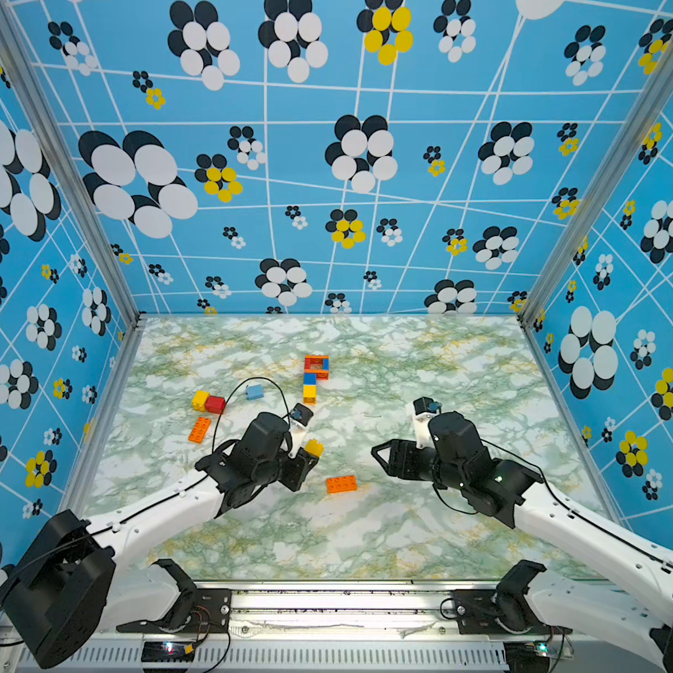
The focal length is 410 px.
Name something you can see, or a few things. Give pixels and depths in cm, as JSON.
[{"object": "orange lego plate", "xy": [317, 364], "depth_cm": 109.8}, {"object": "yellow square lego brick", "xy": [198, 401], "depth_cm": 101.5}]
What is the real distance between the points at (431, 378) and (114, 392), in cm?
83.2
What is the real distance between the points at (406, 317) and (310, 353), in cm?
32.0
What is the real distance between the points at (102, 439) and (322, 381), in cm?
55.9
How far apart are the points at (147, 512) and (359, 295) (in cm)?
87.4
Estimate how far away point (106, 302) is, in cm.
113.1
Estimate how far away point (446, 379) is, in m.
1.082
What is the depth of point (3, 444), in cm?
75.4
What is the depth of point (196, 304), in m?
1.241
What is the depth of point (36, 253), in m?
0.839
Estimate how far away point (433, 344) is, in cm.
115.9
